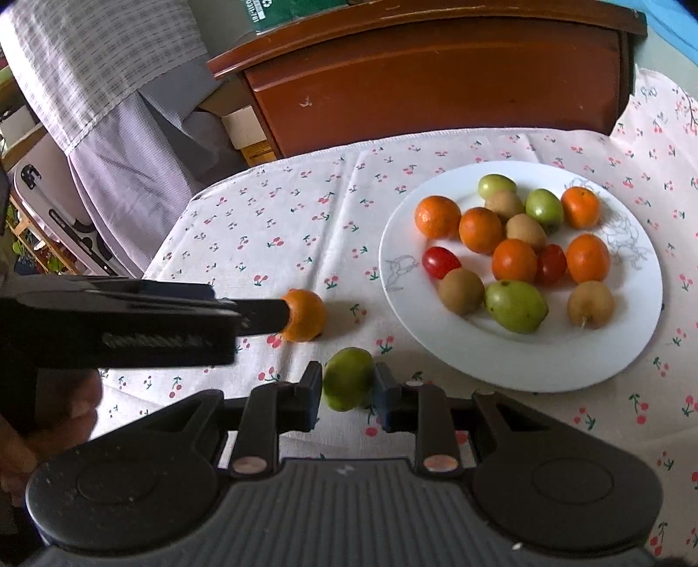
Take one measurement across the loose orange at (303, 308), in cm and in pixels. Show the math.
True span: about 3.3 cm
Edges: (303, 342), (304, 289)
Apparent span = sqrt((304 - 303)^2 + (342 - 289)^2) = 53 px
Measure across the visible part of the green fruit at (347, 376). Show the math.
True span: about 2.9 cm
Edges: (344, 412), (351, 347)
Apparent span = sqrt((351 - 344)^2 + (412 - 347)^2) = 65 px
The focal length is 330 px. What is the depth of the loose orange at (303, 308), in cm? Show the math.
Depth = focal length * true span / apparent span = 330 * 3.3 / 53 = 20.5 cm
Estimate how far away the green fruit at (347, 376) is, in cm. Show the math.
Depth = focal length * true span / apparent span = 330 * 2.9 / 65 = 14.7 cm
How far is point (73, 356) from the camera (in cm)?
7.5
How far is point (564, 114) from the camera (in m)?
0.259
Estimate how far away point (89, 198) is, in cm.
50.8
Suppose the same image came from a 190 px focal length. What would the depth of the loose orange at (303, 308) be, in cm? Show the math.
Depth = focal length * true span / apparent span = 190 * 3.3 / 53 = 11.8 cm
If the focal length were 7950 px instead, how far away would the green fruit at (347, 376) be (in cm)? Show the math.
Depth = focal length * true span / apparent span = 7950 * 2.9 / 65 = 354.7 cm
